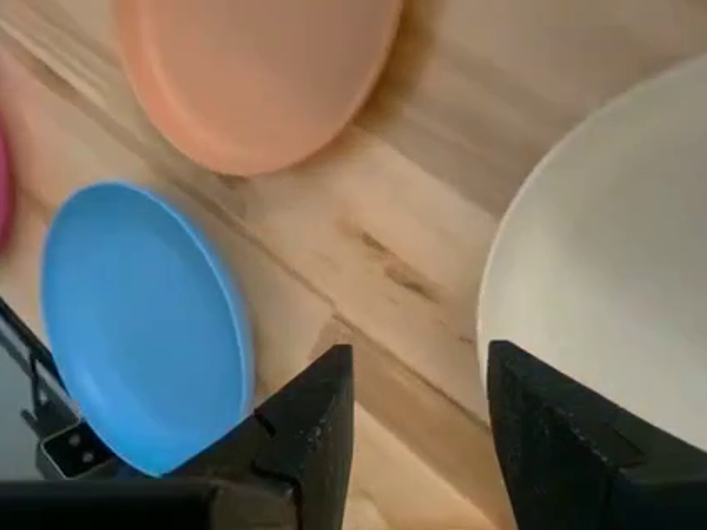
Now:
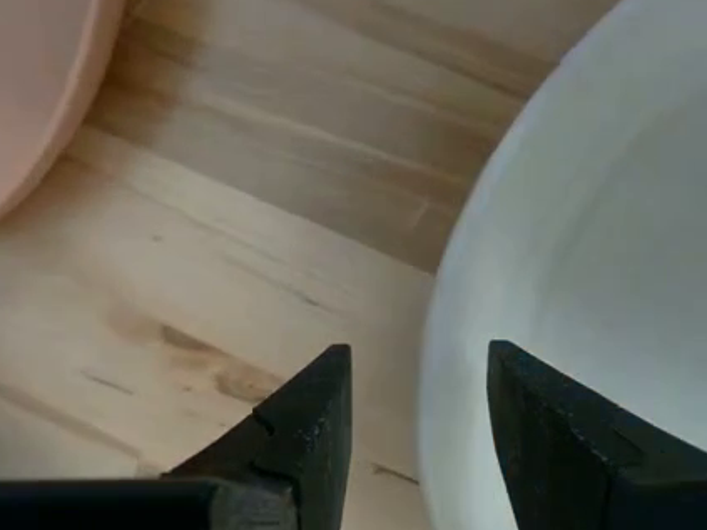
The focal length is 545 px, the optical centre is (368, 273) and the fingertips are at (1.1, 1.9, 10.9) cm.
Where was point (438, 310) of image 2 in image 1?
[495, 256]
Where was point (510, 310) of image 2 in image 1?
[542, 269]
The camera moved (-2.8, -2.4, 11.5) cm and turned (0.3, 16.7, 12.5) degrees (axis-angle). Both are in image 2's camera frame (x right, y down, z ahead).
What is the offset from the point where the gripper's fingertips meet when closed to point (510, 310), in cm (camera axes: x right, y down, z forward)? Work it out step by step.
Same point in image 1: (542, 269)
Lens distortion: small
Without the rotation = (542, 269) rotated by (-0.3, -16.7, -12.5) degrees = (374, 253)
Disparity in x = 374 − 510 = -136 px
Pixels from centre = 374 − 368 = 6 px
Depth = (focal length × move right − pixels from centre × move ahead) ÷ disparity = (545 × (-2.8) − 6 × 11.5) ÷ (-136) = (-1526 − 69) ÷ (-136) = -1595 ÷ (-136) = 11.7 cm
Right of the camera = (x − centre x) × depth ÷ focal length = (510 − 368) × 11.7 ÷ 545 = 3.0 cm
Down from the camera = (y − centre y) × depth ÷ focal length = (310 − 273) × 11.7 ÷ 545 = 0.8 cm
From the fingertips = (right, down, depth) − fingertips = (3.0, 0.8, 11.7) − (1.1, 1.9, 10.9) = (1.9, -1.1, 0.8) cm
Between the fingers? maybe
